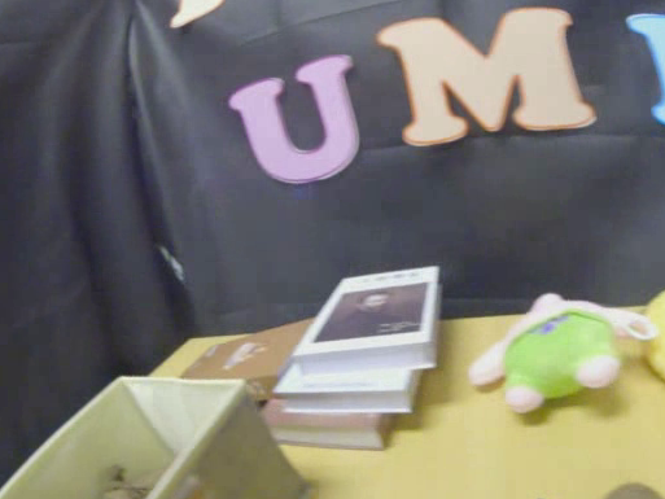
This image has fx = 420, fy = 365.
[request] Which is the more distant of pixel (517, 408) and pixel (192, 271)? Return JSON.
[reply] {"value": "pixel (192, 271)"}
[request] What distance is pixel (394, 337) from the camera at? In centimeters, please. Return JSON.
[reply] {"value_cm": 47.4}
[request] How far from the camera would you say pixel (577, 205) is? In centimeters, please. Return JSON.
[reply] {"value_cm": 74.1}
[request] How far away does pixel (410, 68) sit from the point where this was shot? In centimeters, please. Return JSON.
[reply] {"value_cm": 80.5}
